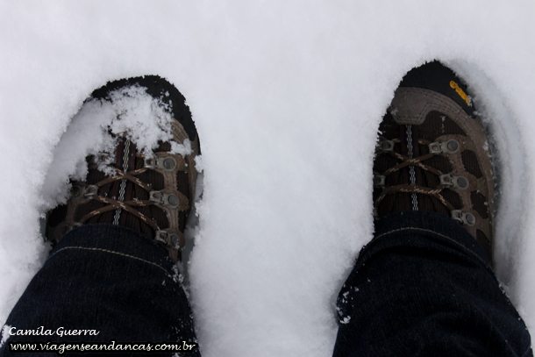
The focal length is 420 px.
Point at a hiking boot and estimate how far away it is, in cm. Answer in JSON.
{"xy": [435, 154], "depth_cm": 37.5}
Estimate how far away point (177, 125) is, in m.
0.375
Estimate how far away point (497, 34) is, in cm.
36.6
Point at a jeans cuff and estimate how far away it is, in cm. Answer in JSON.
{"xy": [114, 244], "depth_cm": 30.4}
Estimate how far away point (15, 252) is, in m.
0.331
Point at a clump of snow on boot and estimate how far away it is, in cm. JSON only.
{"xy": [106, 136], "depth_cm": 36.9}
